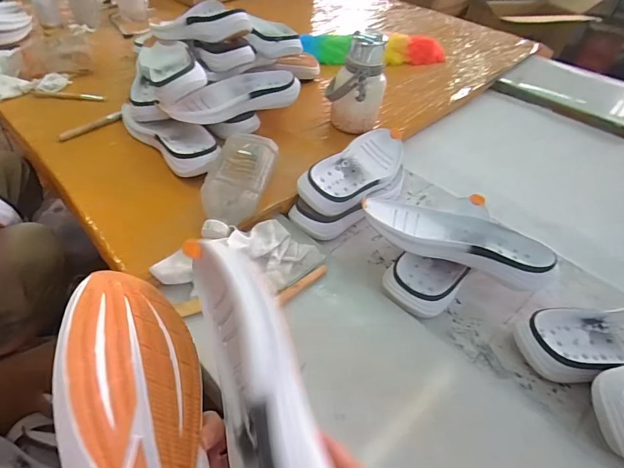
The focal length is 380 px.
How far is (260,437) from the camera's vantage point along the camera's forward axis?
0.246m

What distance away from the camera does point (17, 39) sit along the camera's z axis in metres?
0.975

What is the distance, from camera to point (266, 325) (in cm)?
27.6

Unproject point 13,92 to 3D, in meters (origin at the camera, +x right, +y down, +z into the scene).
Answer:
(-0.638, -0.302, 0.773)

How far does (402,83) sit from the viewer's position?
0.980 m

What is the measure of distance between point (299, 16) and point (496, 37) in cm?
78.7

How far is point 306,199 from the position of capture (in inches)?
24.88

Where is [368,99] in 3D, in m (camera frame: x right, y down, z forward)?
(0.108, -0.262, 0.760)

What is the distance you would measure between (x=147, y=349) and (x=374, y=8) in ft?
4.523

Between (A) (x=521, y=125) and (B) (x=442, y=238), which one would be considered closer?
(B) (x=442, y=238)

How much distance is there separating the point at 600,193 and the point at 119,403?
3.205 ft

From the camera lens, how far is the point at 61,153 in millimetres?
659

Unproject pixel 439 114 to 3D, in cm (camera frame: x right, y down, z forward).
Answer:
(28.9, -27.4, 90.9)

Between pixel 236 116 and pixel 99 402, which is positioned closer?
pixel 99 402

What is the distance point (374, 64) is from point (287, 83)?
17.1 centimetres

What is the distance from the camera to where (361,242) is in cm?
65.2

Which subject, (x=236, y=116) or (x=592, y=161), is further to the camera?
(x=592, y=161)

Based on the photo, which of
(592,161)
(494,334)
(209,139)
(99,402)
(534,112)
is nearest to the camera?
(99,402)

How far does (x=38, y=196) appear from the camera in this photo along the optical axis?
2.729 ft

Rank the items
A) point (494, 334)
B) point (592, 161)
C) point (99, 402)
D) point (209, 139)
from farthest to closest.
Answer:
point (592, 161) > point (209, 139) > point (494, 334) > point (99, 402)

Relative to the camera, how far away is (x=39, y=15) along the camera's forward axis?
1.011 meters

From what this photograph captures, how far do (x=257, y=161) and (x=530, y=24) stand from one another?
2.034 meters

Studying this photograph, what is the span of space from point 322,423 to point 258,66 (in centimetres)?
76.2
